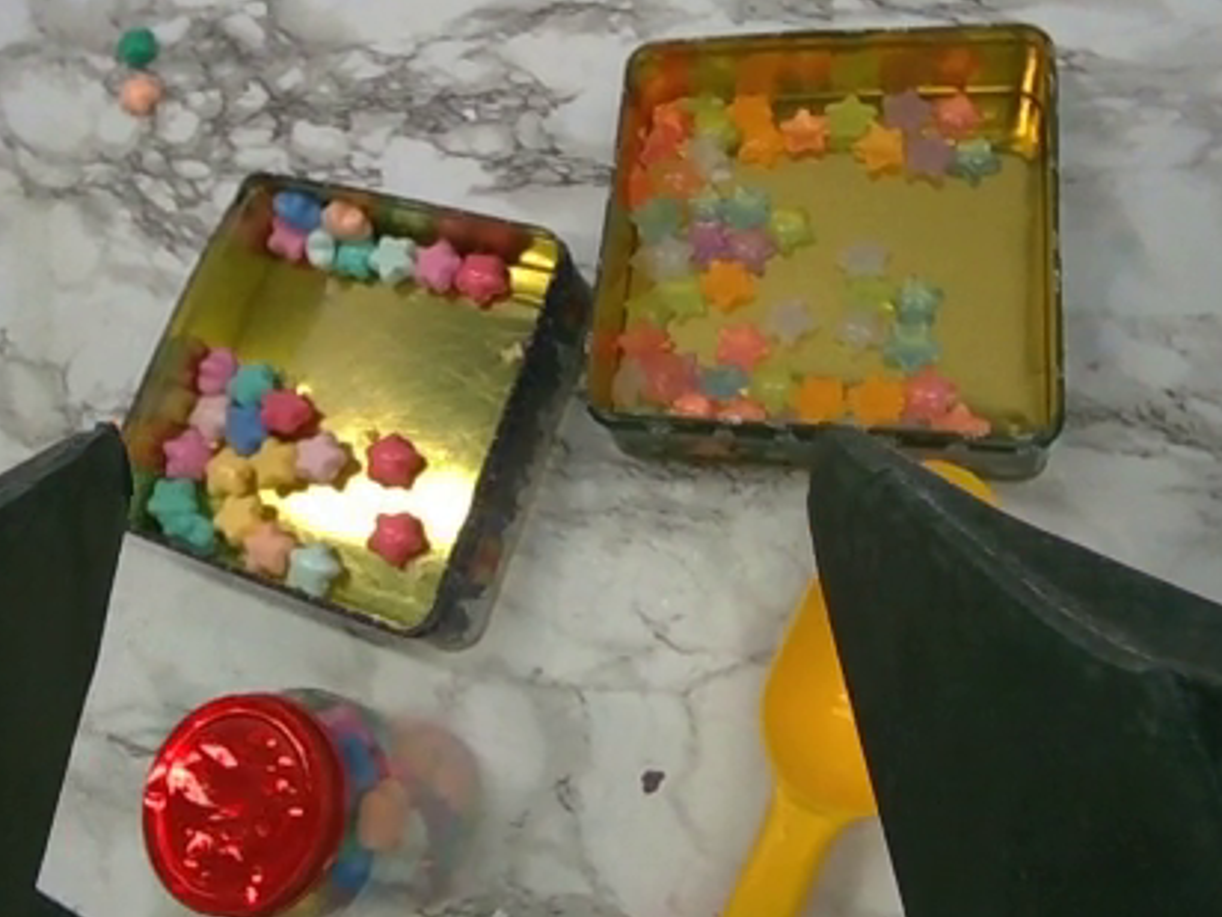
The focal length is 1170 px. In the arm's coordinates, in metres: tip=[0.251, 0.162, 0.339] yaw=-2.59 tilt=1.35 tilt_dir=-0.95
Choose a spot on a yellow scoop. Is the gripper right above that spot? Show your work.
Yellow scoop: pixel (811, 740)
Where the gripper would land: (752, 726)
Gap right in the image ≈ 0.019 m
Gap up in the image ≈ -0.006 m
Image right, in the arm's axes = (cos(yaw), sin(yaw)) = (cos(-2.59), sin(-2.59)) = (-0.852, -0.524)
Image up, in the arm's axes = (-sin(yaw), cos(yaw)) = (0.524, -0.852)
Move = gap right × image right + gap up × image up = 0.019 × (-0.852, -0.524) + (-0.006) × (0.524, -0.852) = (-0.019, -0.005) m
Goal = tip + move = (0.251, 0.162) + (-0.019, -0.005) = (0.232, 0.157) m
Distance to move = √((-0.019)² + (-0.005)²) = 0.01965 m
Lined up (within 0.02 m)? 0.01965 < 0.02, so yes
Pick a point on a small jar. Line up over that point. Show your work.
Small jar: pixel (298, 805)
Where the gripper would land: (752, 726)
Gap right in the image ≈ -0.123 m
Gap up in the image ≈ -0.026 m
Image right, in the arm's axes = (cos(yaw), sin(yaw)) = (cos(-2.59), sin(-2.59)) = (-0.852, -0.524)
Image up, in the arm's axes = (-sin(yaw), cos(yaw)) = (0.524, -0.852)
Move = gap right × image right + gap up × image up = -0.123 × (-0.852, -0.524) + (-0.026) × (0.524, -0.852) = (0.091, 0.087) m
Goal = tip + move = (0.251, 0.162) + (0.091, 0.087) = (0.342, 0.249) m
Distance to move = √(0.091² + 0.087²) = 0.126 m
Lined up already (within 0.02 m)? 0.126 ≥ 0.02, so no
